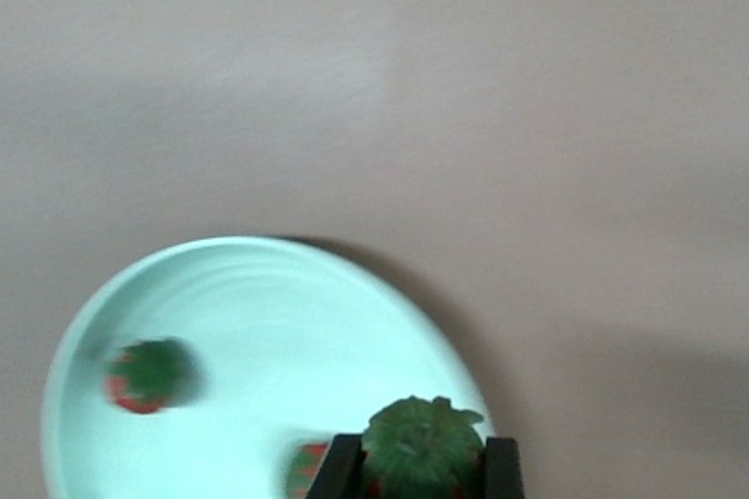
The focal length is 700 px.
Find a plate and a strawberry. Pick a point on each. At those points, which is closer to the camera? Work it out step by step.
Plate: at (304, 344), depth ≈ 29.2 cm
Strawberry: at (422, 465), depth ≈ 14.0 cm
Comparison: 14.0 < 29.2
Closer to the camera: strawberry
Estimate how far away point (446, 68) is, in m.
0.27
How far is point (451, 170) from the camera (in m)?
0.28
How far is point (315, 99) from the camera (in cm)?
28.2
